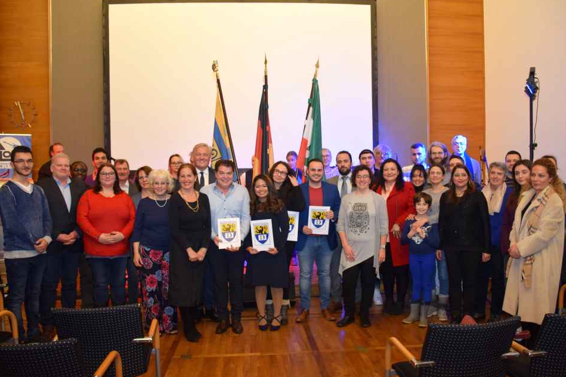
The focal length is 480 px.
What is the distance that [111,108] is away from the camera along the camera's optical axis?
8.12 meters

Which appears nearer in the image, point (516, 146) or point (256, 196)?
point (256, 196)

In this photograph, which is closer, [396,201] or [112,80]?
[396,201]

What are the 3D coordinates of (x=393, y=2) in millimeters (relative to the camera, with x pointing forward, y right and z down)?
(8393, 1954, -3287)

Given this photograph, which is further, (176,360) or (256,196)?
(256,196)

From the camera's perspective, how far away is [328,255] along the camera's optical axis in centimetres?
501

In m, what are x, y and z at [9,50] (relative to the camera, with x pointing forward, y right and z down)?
(8.00, -4.59, -2.31)

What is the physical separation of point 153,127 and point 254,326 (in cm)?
462

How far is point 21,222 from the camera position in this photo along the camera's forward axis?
4.06 metres

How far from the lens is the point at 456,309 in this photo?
470cm

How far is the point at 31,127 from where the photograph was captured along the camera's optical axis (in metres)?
8.09

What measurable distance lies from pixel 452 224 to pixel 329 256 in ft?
4.22

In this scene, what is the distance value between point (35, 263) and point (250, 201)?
2008mm

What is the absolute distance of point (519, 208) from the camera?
4.16m

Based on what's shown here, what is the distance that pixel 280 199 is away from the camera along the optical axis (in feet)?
15.4

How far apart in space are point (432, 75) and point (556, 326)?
684 cm

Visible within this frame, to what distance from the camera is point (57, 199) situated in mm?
4467

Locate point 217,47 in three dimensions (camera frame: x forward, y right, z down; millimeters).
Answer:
(8332, -1137, -2473)

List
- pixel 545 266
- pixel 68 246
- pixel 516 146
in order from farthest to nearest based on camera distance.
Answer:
pixel 516 146
pixel 68 246
pixel 545 266

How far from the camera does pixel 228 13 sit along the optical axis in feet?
27.2

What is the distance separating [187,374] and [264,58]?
6.00 m

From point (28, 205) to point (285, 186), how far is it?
7.83ft

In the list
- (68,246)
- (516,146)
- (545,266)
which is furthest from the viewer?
(516,146)
